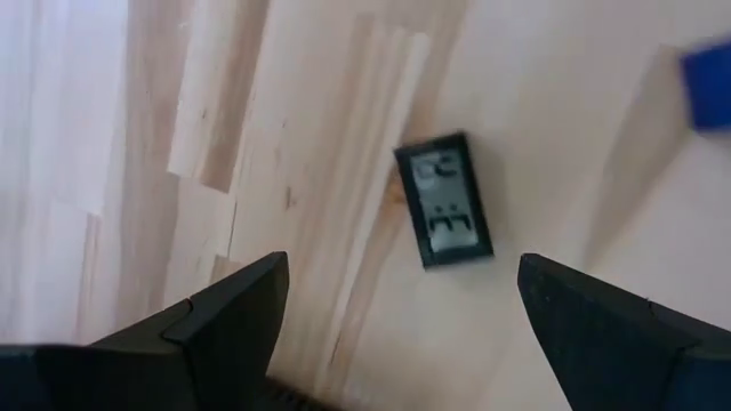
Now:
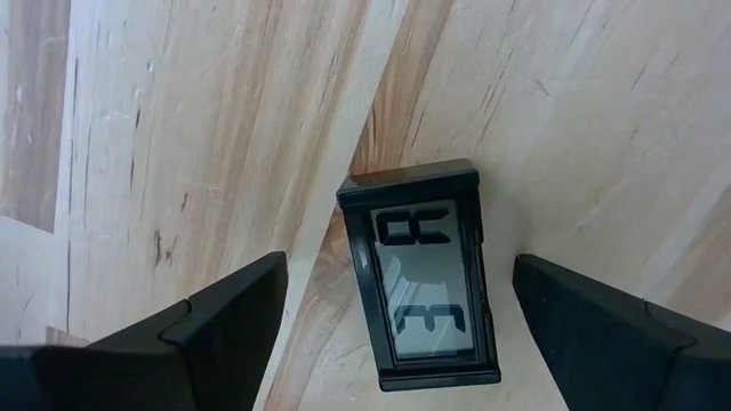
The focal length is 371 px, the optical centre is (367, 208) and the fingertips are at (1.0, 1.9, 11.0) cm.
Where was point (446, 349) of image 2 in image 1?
[460, 242]
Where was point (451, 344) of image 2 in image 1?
[463, 238]
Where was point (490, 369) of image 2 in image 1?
[487, 252]
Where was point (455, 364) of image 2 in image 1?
[466, 249]
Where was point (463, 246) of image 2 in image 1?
[463, 177]
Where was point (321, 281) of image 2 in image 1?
[384, 212]
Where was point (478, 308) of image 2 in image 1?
[477, 216]
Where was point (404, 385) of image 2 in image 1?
[437, 265]
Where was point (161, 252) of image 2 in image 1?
[290, 201]
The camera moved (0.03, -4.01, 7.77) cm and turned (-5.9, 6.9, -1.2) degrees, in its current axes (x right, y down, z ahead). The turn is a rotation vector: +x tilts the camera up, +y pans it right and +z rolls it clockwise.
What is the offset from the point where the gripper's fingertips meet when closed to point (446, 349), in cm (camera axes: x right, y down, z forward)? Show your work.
Match in image 1: (460, 242)
Lens distortion: small
With the camera's turn undone = (460, 242) rotated by (5.9, -6.9, 1.2) degrees = (413, 205)
Disparity in y = 205 − 349 = -144 px
Pixels from centre = 205 − 208 = -3 px
Depth = (focal length × move down − pixels from centre × move ahead) ÷ disparity = (371 × (-4.01) − (-3) × 7.77) ÷ (-144) = (-1487.71 − (-23.31)) ÷ (-144) = -1464.4 ÷ (-144) = 10.2 cm
Right of the camera = (x − centre x) × depth ÷ focal length = (446 − 367) × 10.2 ÷ 371 = 2.2 cm
Down from the camera = (y − centre y) × depth ÷ focal length = (349 − 208) × 10.2 ÷ 371 = 3.9 cm
Offset = (right, down, depth) − fingertips = (2.2, 3.9, 10.2) − (1.0, 1.9, 11.0) = (1.2, 2.0, -0.8) cm
Would the fingertips close on that exact spot? maybe
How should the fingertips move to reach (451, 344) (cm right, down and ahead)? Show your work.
Match in image 1: (463, 238)
Lens distortion: small
With the camera's turn undone = (463, 238) rotated by (5.9, -6.9, 1.2) degrees = (416, 201)
Disparity in y = 201 − 344 = -143 px
Pixels from centre = 201 − 208 = -7 px
Depth = (focal length × move down − pixels from centre × move ahead) ÷ disparity = (371 × (-4.01) − (-7) × 7.77) ÷ (-143) = (-1487.71 − (-54.39)) ÷ (-143) = -1433.32 ÷ (-143) = 10.0 cm
Right of the camera = (x − centre x) × depth ÷ focal length = (451 − 367) × 10.0 ÷ 371 = 2.3 cm
Down from the camera = (y − centre y) × depth ÷ focal length = (344 − 208) × 10.0 ÷ 371 = 3.7 cm
Offset = (right, down, depth) − fingertips = (2.3, 3.7, 10.0) − (1.0, 1.9, 11.0) = (1.3, 1.8, -1.0) cm
Would the fingertips close on that exact spot? maybe
